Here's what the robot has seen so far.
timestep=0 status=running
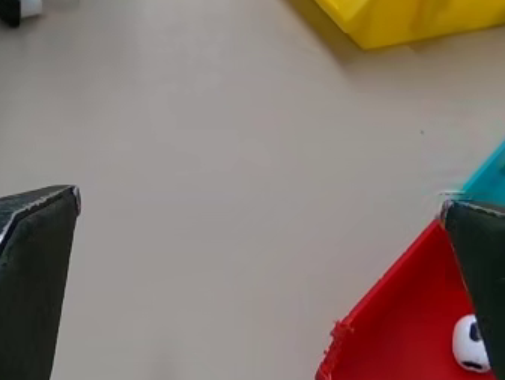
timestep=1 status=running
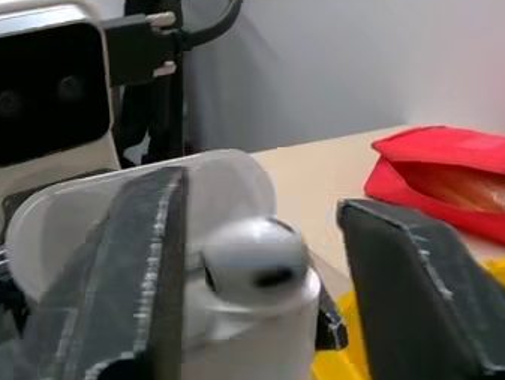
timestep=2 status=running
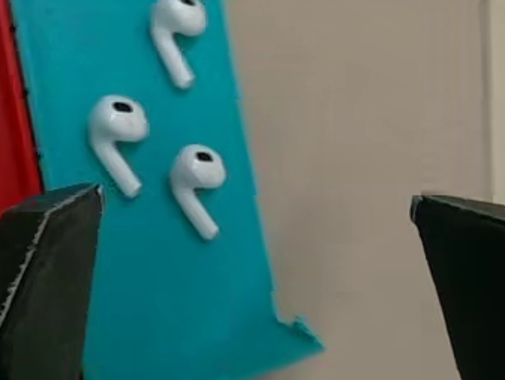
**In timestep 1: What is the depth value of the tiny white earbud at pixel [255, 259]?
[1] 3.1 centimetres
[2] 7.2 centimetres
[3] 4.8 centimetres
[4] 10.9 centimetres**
[4] 10.9 centimetres

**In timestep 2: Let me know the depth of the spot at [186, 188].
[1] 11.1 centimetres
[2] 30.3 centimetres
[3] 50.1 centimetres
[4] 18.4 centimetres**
[4] 18.4 centimetres

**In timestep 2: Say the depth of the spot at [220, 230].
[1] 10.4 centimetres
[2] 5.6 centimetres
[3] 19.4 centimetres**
[3] 19.4 centimetres

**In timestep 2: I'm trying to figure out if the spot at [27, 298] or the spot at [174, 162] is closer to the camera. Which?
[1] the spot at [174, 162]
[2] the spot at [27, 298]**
[2] the spot at [27, 298]

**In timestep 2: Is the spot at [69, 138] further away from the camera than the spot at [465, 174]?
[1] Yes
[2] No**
[2] No

